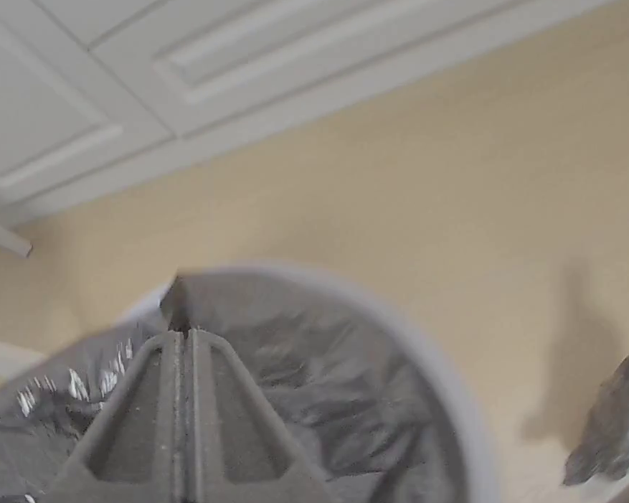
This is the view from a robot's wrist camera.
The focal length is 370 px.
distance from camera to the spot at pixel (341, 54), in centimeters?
I'd say 39.0 centimeters.
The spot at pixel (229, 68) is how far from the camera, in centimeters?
It's about 37.3 centimeters away.
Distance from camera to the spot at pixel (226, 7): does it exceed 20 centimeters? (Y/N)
Y
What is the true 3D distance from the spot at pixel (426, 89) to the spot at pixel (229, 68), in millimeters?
256 millimeters or so.
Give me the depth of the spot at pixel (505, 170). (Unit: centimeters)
41.1 centimeters, roughly.
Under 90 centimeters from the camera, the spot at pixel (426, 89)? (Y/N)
Y
